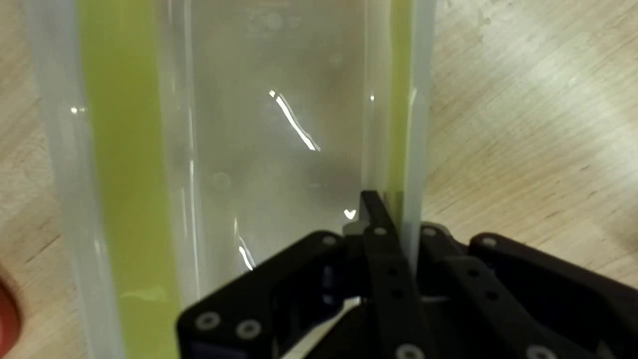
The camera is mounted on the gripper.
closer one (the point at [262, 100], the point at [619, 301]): The point at [619, 301].
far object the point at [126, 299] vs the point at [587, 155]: The point at [126, 299].
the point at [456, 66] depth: 173 mm.
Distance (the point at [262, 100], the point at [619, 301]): 159 mm.
